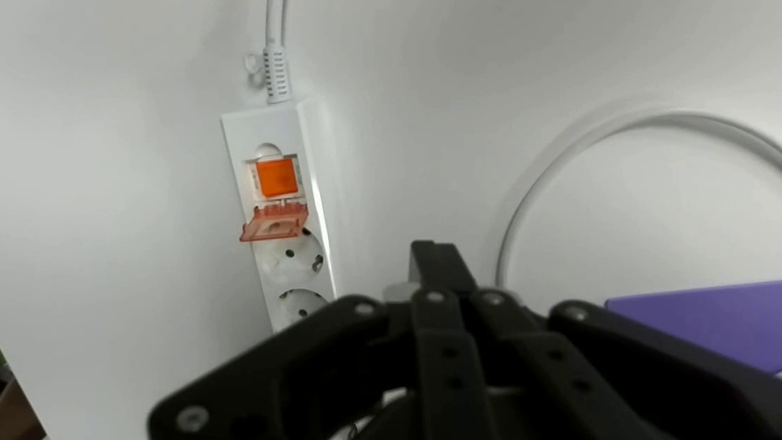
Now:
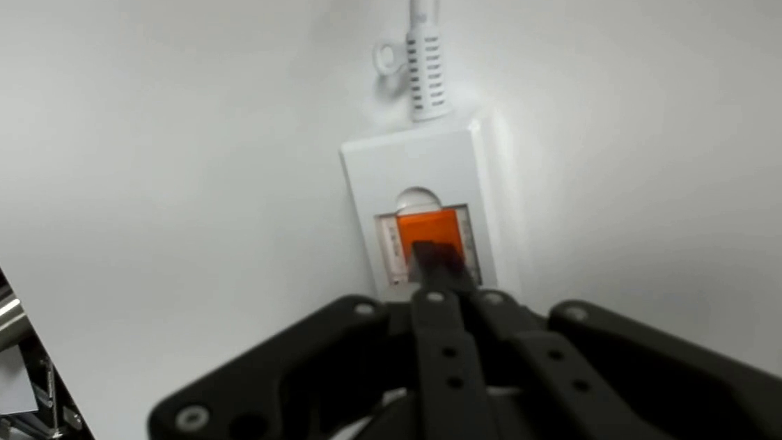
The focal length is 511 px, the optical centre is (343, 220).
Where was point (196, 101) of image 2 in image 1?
[116, 82]
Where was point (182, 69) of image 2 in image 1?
[105, 59]
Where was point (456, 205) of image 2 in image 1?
[290, 154]
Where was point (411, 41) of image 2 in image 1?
[265, 54]
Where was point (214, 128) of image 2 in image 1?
[130, 103]
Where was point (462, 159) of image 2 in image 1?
[293, 127]
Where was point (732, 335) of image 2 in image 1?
[454, 239]
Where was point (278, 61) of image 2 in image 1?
[179, 59]
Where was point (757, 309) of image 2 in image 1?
[464, 222]
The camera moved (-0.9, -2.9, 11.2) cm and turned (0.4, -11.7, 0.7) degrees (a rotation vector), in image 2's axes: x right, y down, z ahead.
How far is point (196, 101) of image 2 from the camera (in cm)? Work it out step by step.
In image 1: (116, 82)
Lens distortion: small
With the camera's turn undone = (116, 82) rotated by (-0.4, 11.7, -0.7) degrees = (231, 97)
Shift in x = 231 - 196 = 35 px
Pixels from centre = 231 - 343 = -112 px
Depth = (focal length · move right - pixels from centre · move ahead) / shift = (511 · (-0.9) - (-112) · 11.2) / 35 = (-459.9 - (-1254.4)) / 35 = 794.5 / 35 = 22.7 cm
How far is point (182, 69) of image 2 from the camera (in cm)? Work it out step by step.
In image 1: (105, 59)
Lens distortion: small
With the camera's turn undone = (105, 59) rotated by (-0.4, 11.7, -0.7) degrees = (221, 76)
Shift in x = 221 - 182 = 39 px
Pixels from centre = 221 - 343 = -122 px
Depth = (focal length · move right - pixels from centre · move ahead) / shift = (511 · (-0.9) - (-122) · 11.2) / 39 = (-459.9 - (-1366.4)) / 39 = 906.5 / 39 = 23.2 cm
